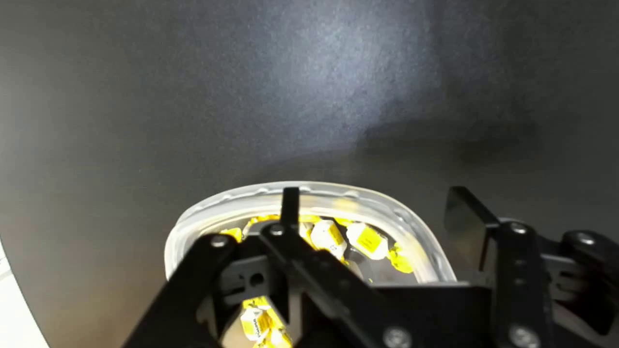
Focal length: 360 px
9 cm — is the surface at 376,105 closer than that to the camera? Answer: No.
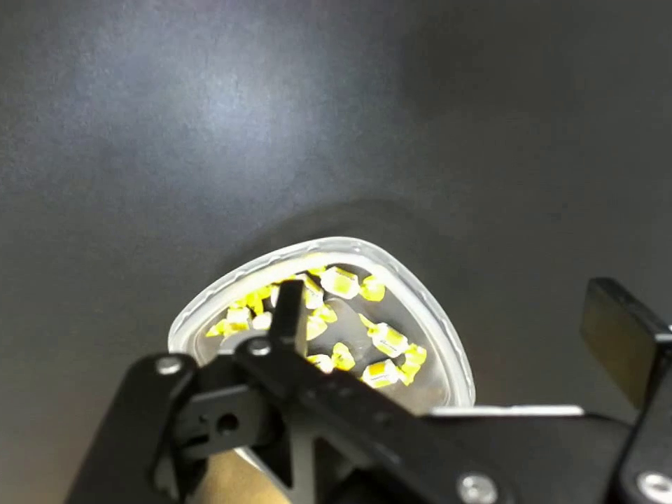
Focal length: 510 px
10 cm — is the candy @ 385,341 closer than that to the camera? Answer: No.
